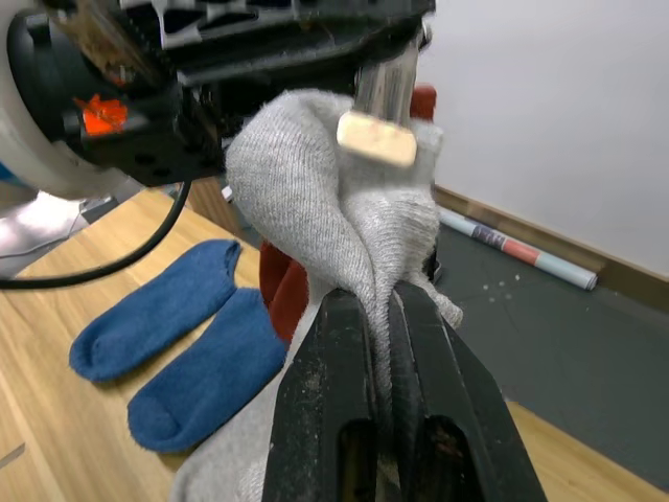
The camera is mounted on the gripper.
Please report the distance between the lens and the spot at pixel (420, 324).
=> 7.3 cm
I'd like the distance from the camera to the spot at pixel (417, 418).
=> 6.1 cm
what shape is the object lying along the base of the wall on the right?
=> long, thin cylinder
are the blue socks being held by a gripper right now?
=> No, they're lying on the wooden surface.
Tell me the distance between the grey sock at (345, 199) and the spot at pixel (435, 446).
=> 6.0 cm
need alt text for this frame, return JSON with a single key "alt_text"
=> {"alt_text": "Wrist camera view of black gripper jaws pinching grey knit fabric, with another robot arm above and a pair of socks on a wooden table"}
